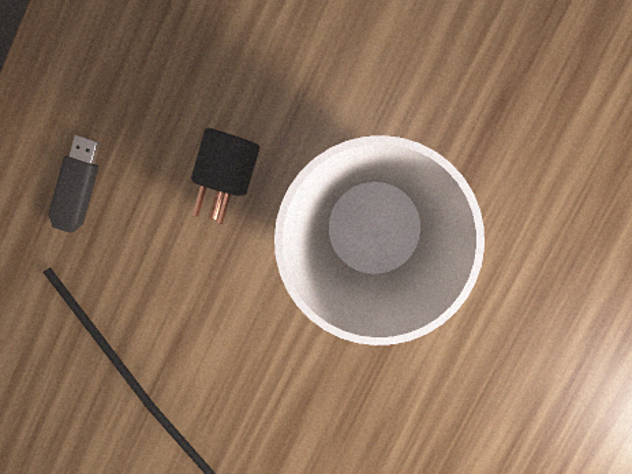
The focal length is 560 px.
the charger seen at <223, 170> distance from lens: 27.3cm.
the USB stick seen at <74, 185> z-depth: 30.5cm.
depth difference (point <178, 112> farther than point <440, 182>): 8.3cm.
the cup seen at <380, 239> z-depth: 30.0cm.
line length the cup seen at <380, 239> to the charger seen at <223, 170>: 8.9cm.
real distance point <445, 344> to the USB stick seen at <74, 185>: 21.6cm.
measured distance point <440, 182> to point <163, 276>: 16.8cm.
